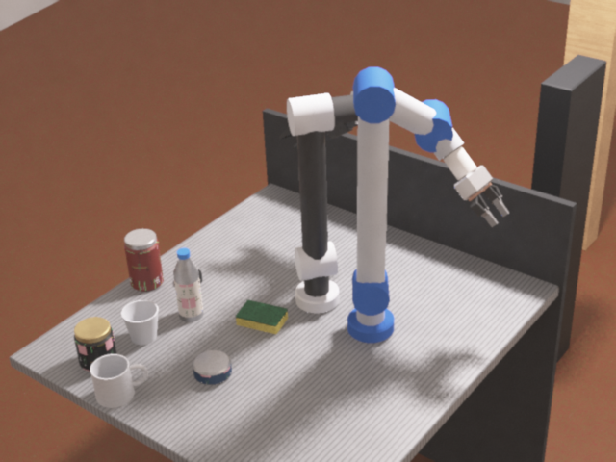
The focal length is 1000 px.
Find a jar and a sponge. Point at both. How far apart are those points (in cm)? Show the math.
Jar: pixel (93, 341), depth ≈ 219.0 cm
Sponge: pixel (262, 317), depth ≈ 233.7 cm
Offset across the image ≈ 36.5 cm
Depth offset = 233.7 − 219.0 = 14.7 cm
Distance = √(offset across the image² + depth offset²) = √(36.5² + 14.7²) = 39.3 cm
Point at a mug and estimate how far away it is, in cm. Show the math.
Pixel: (115, 380)
Edges: (94, 384), (148, 373)
Span in pixels = √((148 − 94)² + (384 − 373)²) = 55 px
Real span ≈ 11.9 cm
Distance from the camera = focal length × real span ÷ span in pixels = 1000 × 11.9 ÷ 55 = 216.4 cm
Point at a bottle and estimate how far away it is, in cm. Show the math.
Pixel: (188, 288)
Edges: (175, 286), (199, 283)
Span in pixels = √((199 − 175)² + (286 − 283)²) = 24 px
Real span ≈ 5.6 cm
Distance from the camera = focal length × real span ÷ span in pixels = 1000 × 5.6 ÷ 24 = 233.3 cm
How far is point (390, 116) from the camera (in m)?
2.033
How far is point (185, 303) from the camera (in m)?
2.349
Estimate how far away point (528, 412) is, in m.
2.701
